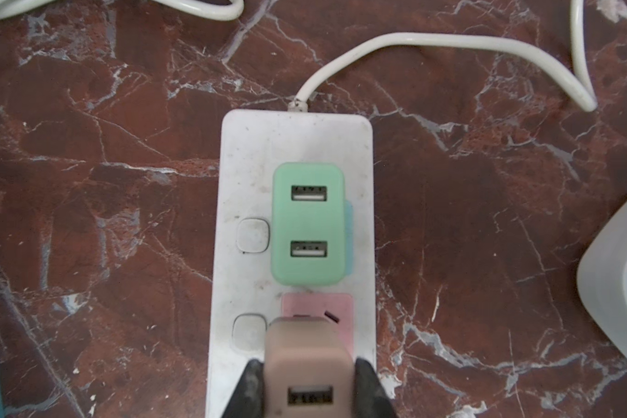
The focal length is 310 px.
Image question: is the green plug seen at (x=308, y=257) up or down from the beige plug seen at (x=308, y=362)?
up
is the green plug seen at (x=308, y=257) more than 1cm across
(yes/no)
yes
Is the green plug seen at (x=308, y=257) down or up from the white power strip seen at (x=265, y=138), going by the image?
down
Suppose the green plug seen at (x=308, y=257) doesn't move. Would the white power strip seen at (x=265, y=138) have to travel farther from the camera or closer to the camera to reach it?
closer
